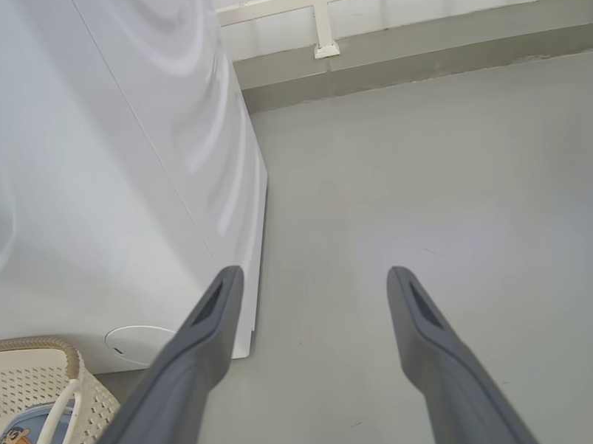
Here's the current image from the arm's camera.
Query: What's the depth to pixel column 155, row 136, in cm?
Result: It's about 30.6 cm away.
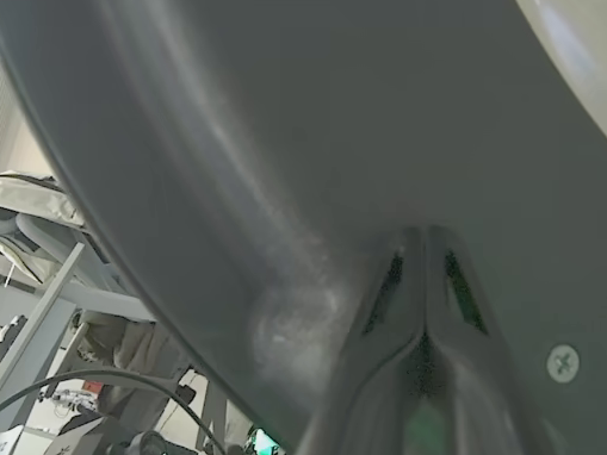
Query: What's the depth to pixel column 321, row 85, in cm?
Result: It's about 11.9 cm away.
